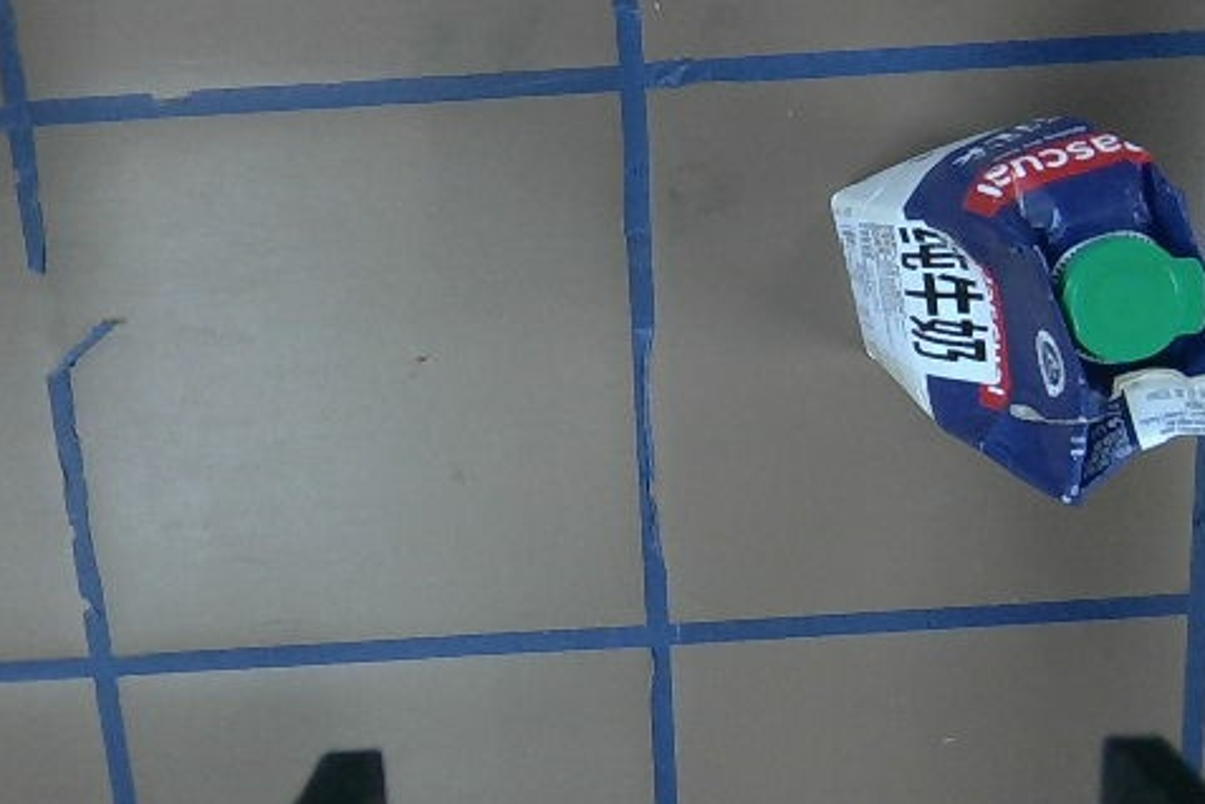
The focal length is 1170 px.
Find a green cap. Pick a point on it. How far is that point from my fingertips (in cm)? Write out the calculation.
Where the fingertips would meet: at (738, 775), depth ≈ 16.0 cm
Green cap: at (1130, 294), depth ≈ 29.0 cm
Ahead = object depth - fingertip depth = 29.0 - 16.0 = 13.0 cm
Right of the fingertips ≈ 10.6 cm
Down from the fingertips ≈ -7.0 cm
Distance = √(ahead² + right² + down²) = √(13.0² + 10.6² + (-7.0)²) = 18.2 cm
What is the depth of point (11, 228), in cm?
47.2
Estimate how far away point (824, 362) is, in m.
0.49
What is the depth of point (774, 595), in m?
0.51
